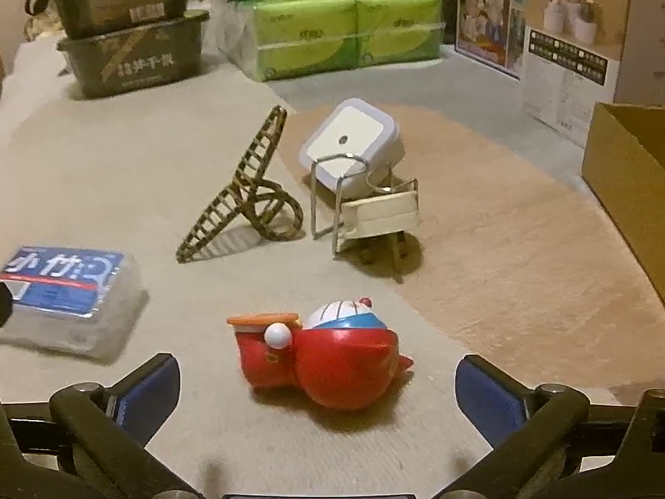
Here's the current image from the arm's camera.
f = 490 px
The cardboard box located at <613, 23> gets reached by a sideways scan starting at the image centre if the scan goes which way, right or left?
Right
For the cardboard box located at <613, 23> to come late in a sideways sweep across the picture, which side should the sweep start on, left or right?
Left
